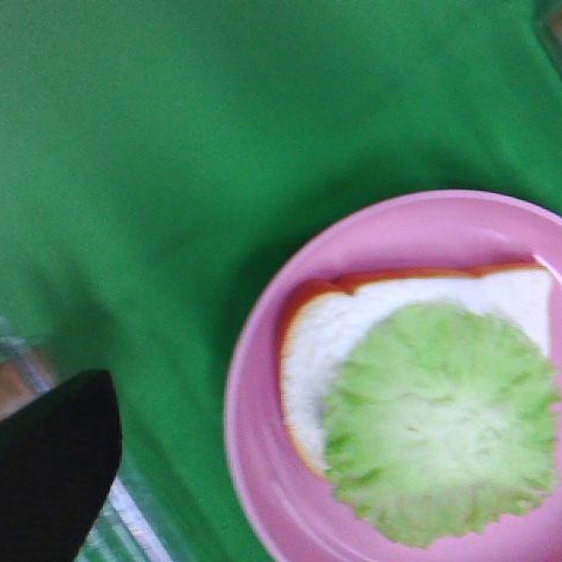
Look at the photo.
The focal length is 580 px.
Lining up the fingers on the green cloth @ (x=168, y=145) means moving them 81 mm left and 25 mm up.
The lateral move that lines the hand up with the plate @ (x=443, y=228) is 48 mm right.
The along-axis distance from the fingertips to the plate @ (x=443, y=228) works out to 161 mm.
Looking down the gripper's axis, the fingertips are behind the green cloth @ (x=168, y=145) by 168 mm.
